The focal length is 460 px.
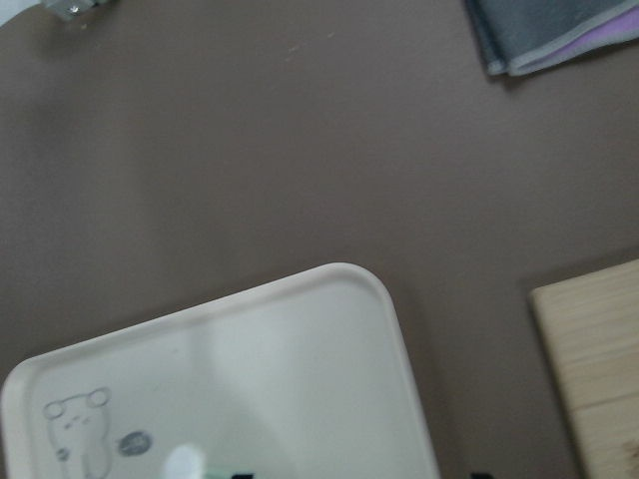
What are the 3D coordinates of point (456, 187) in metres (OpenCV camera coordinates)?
(0.085, -0.032, 0.288)

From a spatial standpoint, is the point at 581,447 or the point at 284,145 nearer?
the point at 581,447

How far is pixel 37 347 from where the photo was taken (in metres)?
0.361

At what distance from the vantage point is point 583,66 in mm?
275

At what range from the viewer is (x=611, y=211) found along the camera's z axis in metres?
0.264

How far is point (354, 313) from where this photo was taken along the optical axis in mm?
295

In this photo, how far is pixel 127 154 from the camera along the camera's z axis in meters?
0.357

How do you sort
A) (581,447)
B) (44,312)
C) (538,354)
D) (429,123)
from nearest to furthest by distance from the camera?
(581,447), (538,354), (429,123), (44,312)

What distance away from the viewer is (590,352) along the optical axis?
24.5 cm

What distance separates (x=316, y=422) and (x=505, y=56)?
254 millimetres

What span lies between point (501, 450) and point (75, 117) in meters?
0.391

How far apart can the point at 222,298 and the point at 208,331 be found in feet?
0.084

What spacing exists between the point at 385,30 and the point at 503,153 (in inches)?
4.51

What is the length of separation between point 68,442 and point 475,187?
1.128 feet

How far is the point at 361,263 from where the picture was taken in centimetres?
29.9

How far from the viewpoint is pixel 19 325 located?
1.208ft

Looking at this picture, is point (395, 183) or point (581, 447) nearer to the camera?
point (581, 447)

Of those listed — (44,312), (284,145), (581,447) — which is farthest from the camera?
(44,312)

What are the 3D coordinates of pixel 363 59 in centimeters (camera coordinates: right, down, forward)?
(2.9, -12.1, 31.2)

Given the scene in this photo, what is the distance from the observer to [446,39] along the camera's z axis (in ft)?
0.979

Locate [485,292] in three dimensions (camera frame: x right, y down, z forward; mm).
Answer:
(99, 33, 277)

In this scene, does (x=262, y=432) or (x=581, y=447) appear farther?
(x=262, y=432)

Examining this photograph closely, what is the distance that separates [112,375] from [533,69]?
0.352 metres
